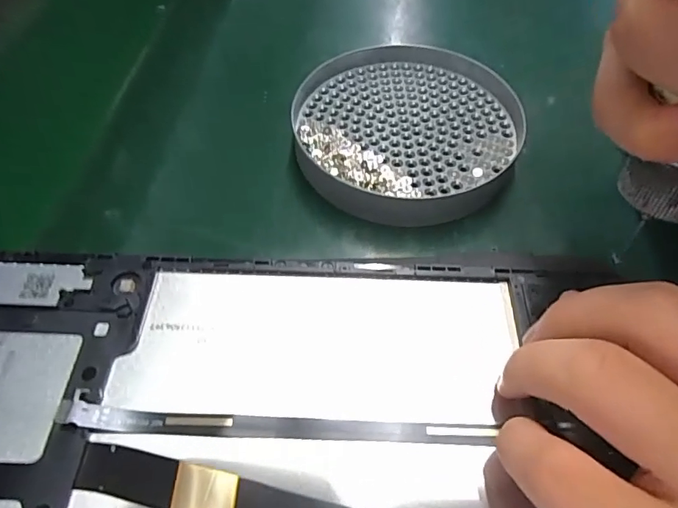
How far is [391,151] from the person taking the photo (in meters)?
0.241

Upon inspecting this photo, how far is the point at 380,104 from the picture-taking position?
262 mm

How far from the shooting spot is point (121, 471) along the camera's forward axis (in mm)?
143

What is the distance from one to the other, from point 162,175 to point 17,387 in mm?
124

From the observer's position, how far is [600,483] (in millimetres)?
109

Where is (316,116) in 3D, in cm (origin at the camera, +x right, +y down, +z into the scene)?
(-1.2, -7.2, 25.7)

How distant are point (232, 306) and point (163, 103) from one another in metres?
0.161

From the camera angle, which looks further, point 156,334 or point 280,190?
point 280,190

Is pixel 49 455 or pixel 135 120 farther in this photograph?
pixel 135 120

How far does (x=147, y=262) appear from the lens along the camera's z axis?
0.181 metres

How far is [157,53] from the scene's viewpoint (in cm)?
30.1

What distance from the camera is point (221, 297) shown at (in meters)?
0.180

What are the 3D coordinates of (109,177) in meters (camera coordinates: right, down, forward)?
(-0.113, -0.038, 0.241)

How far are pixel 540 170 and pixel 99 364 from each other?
0.215m

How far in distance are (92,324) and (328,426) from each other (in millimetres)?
89

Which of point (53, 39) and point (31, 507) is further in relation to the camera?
point (53, 39)

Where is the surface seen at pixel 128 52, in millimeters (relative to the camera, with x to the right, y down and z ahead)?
(-195, -187, 453)

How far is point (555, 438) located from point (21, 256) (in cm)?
18.8

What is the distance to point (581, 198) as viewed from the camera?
233 mm

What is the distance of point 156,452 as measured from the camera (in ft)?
0.480

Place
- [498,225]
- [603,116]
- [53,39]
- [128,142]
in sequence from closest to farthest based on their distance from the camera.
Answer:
[603,116] < [498,225] < [128,142] < [53,39]

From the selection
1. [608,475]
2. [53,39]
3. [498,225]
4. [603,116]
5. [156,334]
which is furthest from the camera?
[53,39]

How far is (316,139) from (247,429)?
0.477 feet
